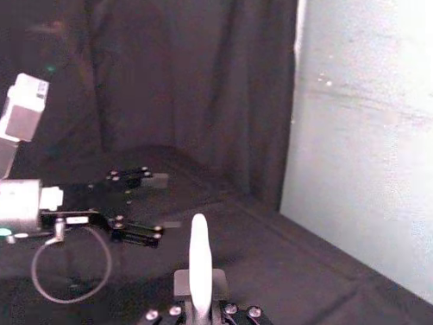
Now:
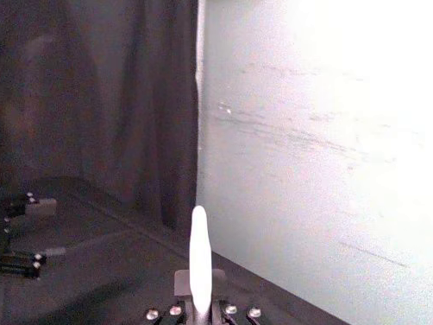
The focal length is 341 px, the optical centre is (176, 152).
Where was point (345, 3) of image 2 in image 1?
out of view
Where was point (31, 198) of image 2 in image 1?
[146, 172]
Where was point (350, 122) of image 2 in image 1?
out of view
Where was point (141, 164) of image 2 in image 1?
[231, 134]
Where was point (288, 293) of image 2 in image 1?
[396, 282]
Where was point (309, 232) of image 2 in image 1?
[412, 218]
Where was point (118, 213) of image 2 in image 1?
[212, 183]
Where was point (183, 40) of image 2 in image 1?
[284, 5]
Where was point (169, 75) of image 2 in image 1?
[266, 43]
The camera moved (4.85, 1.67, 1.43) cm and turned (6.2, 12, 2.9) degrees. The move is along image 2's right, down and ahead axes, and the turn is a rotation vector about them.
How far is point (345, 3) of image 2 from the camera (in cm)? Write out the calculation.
In image 1: out of view, so can't triangulate
Depth ≈ 63.5 cm
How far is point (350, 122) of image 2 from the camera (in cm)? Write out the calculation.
In image 1: out of view, so can't triangulate
Depth ≈ 66.2 cm
